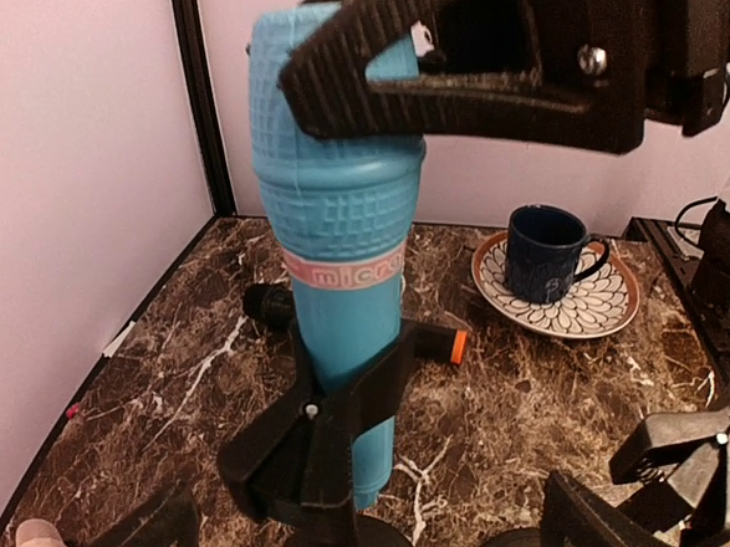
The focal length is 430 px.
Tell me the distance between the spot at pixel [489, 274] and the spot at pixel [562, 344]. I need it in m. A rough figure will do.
0.12 m

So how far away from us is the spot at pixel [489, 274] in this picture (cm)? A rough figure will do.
50 cm

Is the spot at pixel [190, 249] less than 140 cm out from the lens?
yep

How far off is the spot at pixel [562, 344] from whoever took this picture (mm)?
423 mm

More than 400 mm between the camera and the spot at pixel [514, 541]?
nope

